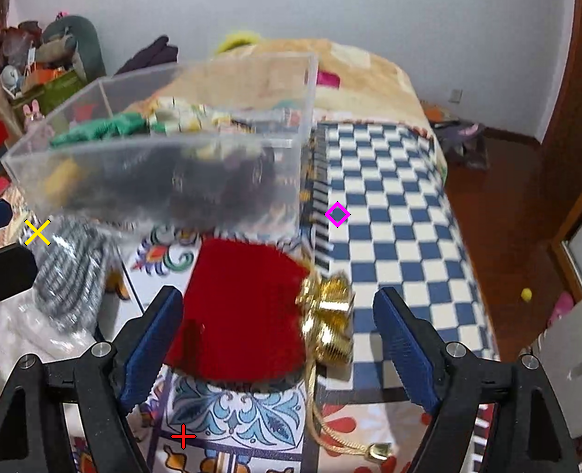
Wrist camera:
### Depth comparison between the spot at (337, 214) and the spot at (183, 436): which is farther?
the spot at (337, 214)

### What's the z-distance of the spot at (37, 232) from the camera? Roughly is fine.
19 centimeters

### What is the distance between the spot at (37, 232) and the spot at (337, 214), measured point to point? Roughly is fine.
27 centimeters

